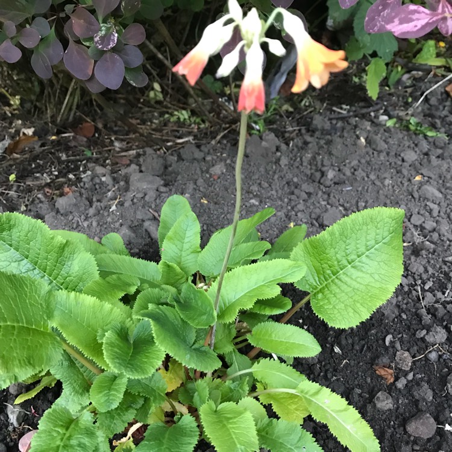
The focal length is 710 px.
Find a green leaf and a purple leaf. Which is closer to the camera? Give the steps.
Green leaf: at (352, 265), depth ~ 77.3 cm
Purple leaf: at (412, 21), depth ~ 62.9 cm
Compare the depths: 62.9 < 77.3
Closer: purple leaf
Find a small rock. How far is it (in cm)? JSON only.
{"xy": [421, 425], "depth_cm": 76.3}
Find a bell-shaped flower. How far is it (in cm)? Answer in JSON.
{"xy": [311, 56], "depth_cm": 50.8}
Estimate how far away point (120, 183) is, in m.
1.031
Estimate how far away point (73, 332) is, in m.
0.670
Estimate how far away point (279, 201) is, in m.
1.009
